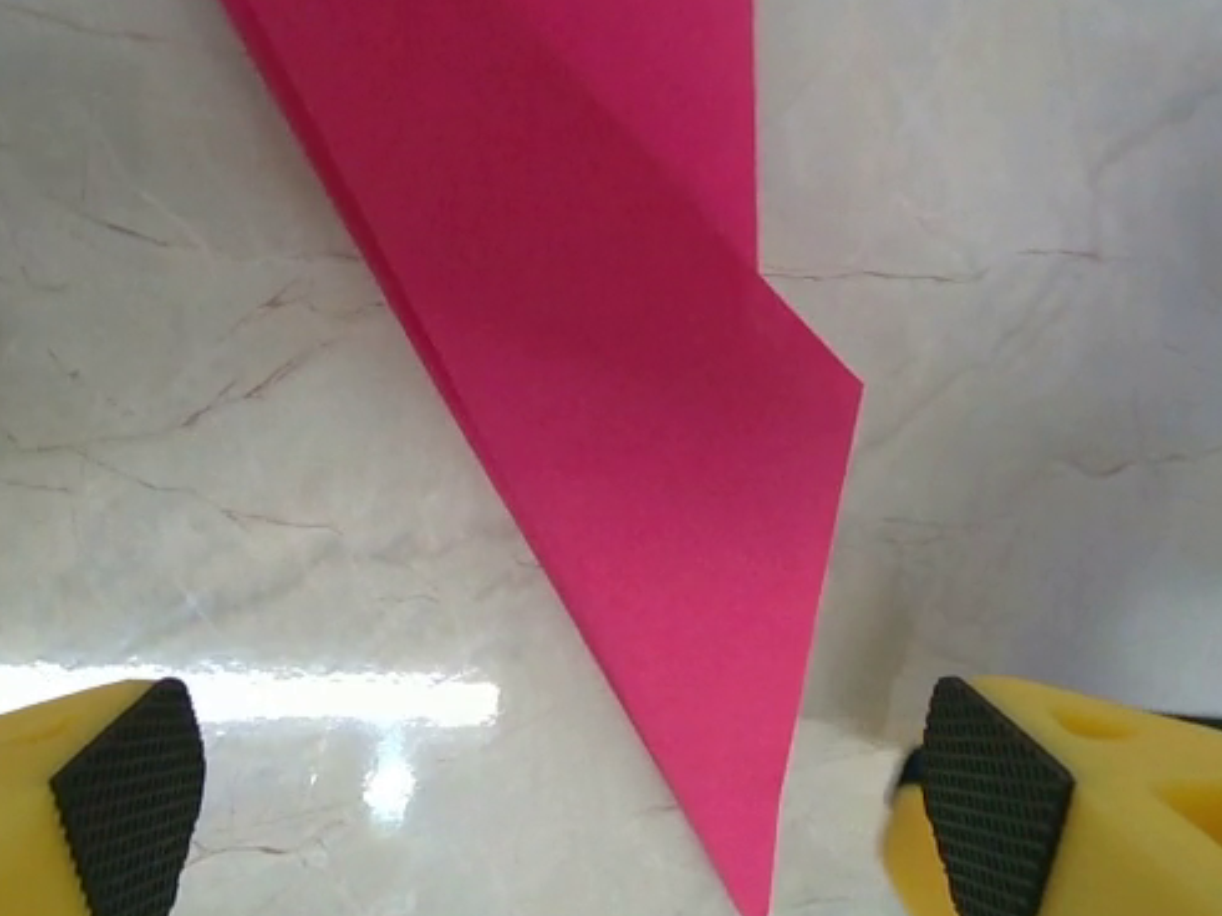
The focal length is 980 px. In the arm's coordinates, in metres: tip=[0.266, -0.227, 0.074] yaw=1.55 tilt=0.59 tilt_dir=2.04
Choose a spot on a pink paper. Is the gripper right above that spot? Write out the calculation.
Pink paper: at (566, 332)
Spot straight below the gripper: (356, 544)
Error right in the image ≈ 0.032 m
Error up in the image ≈ 0.029 m
Image right, in the arm's axes = (cos(yaw), sin(yaw)) = (cos(1.55), sin(1.55)) = (0.021, 1.000)
Image up, in the arm's axes = (-sin(yaw), cos(yaw)) = (-1.000, 0.021)
Move = error right × image right + error up × image up = 0.032 × (0.021, 1.000) + 0.029 × (-1.000, 0.021) = (-0.028, 0.033) m
Target = tip + move = (0.266, -0.227) + (-0.028, 0.033) = (0.238, -0.194) m
Distance to move = √((-0.028)² + 0.033²) = 0.043 m
Lined up (within 0.02 m)? 0.043 ≥ 0.02, so no
